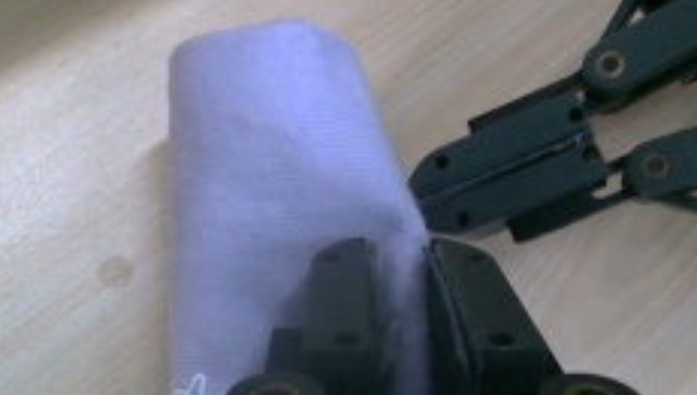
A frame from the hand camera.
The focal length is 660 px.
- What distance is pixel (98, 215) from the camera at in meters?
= 0.129
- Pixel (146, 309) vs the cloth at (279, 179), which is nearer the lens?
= cloth at (279, 179)
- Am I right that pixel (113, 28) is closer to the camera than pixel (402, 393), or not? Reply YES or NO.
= NO.
